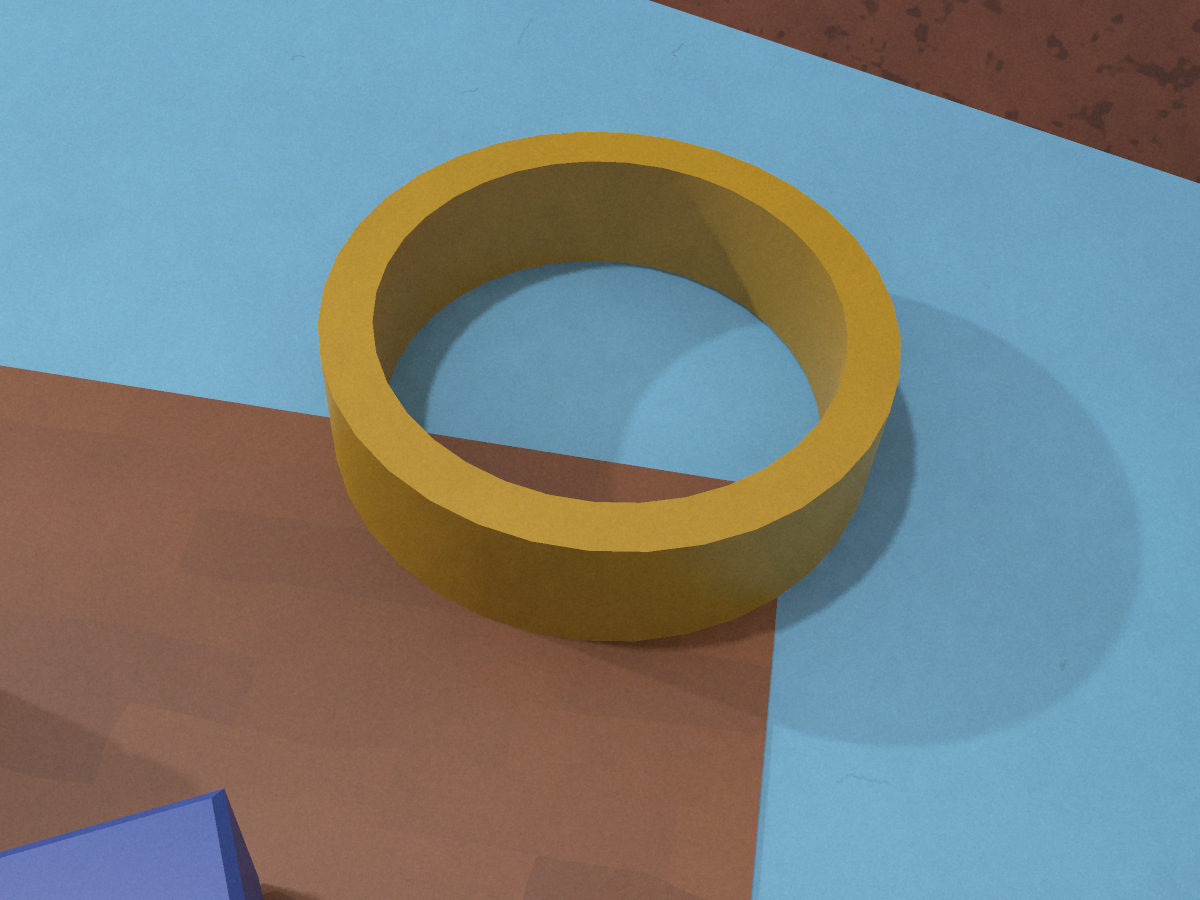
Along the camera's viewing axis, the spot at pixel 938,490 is 22.6 centimetres out.
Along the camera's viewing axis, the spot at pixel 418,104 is 28.5 centimetres out.
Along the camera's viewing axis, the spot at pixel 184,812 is 15.1 centimetres out.
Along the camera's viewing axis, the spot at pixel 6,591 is 20.3 centimetres out.
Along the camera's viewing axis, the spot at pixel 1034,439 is 23.4 centimetres out.
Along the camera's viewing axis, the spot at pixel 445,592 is 20.6 centimetres out.
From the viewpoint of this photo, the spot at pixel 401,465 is 19.2 centimetres away.
